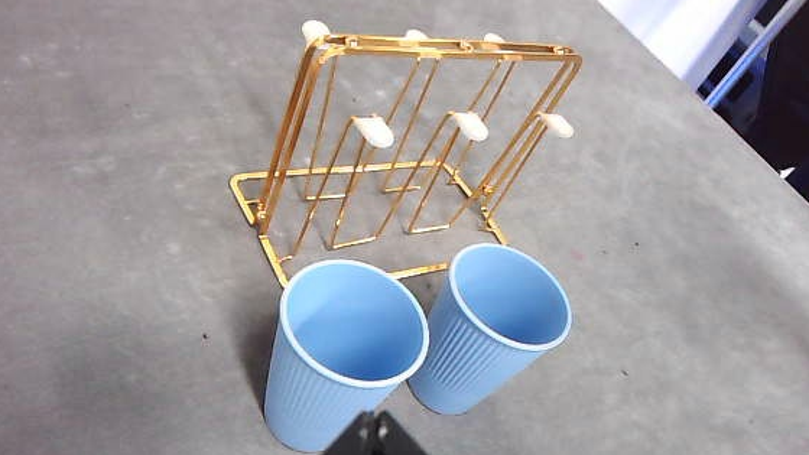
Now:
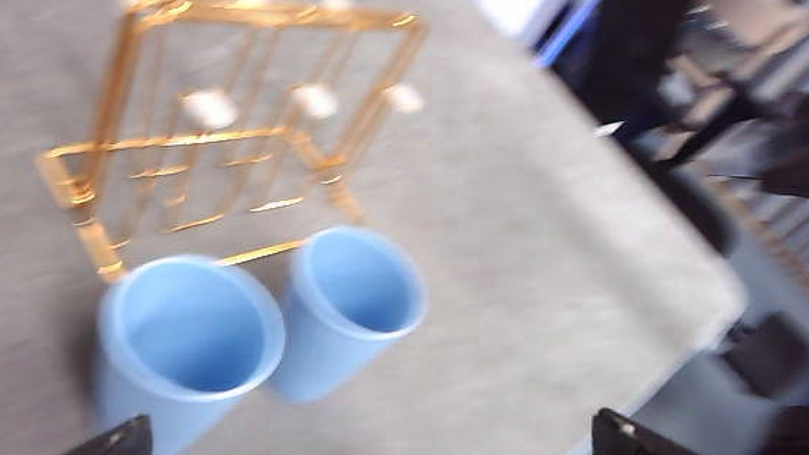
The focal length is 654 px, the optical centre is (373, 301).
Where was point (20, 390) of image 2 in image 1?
[199, 376]
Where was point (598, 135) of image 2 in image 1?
[769, 174]
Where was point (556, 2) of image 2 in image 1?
[721, 46]
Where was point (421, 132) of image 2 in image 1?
[573, 166]
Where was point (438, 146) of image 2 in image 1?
[591, 180]
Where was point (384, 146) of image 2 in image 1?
[536, 179]
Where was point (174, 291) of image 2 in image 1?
[336, 290]
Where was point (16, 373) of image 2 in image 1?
[196, 361]
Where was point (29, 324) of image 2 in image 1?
[209, 320]
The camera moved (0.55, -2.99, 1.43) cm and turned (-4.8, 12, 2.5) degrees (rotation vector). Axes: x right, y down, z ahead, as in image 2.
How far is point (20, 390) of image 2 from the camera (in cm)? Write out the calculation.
Same point in image 1: (199, 376)
Lens distortion: small
Corrected for the turn = (199, 376) rotated by (4.8, -12, -2.5) degrees = (46, 336)
Disparity in y = 336 - 390 = -54 px
Pixels from centre = 336 - 301 = 35 px
Depth = (focal length * move down - pixels from centre * move ahead) / disparity = (654 * (-2.99) - 35 * 1.43) / (-54) = (-1955.46 - 50.05) / (-54) = -2005.51 / (-54) = 37.1 cm
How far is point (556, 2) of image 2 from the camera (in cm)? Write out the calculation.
Same point in image 1: (721, 46)
Lens distortion: small
Corrected for the turn = (721, 46) rotated by (4.8, -12, -2.5) degrees = (558, -7)
Disparity in y = -7 - 2 = -9 px, too small to triangulate
Depth by eye ~ 151.7 cm
